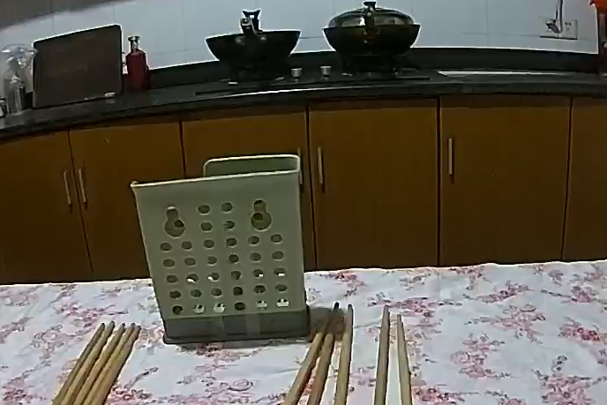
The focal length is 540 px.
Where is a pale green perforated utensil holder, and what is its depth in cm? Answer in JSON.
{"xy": [224, 251], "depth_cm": 43.4}
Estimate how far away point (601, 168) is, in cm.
160.1
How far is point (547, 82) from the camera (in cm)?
151.4
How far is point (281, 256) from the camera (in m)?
0.444
